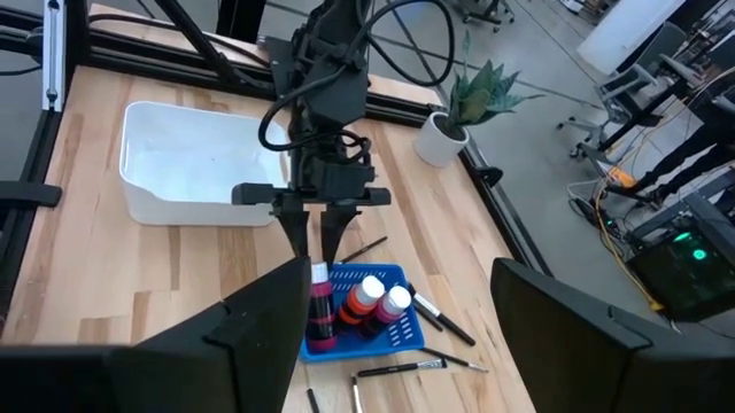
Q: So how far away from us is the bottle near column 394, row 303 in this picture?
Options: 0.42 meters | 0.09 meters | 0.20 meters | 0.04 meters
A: 0.42 meters
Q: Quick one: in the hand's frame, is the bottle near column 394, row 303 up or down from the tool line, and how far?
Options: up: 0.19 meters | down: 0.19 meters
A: down: 0.19 meters
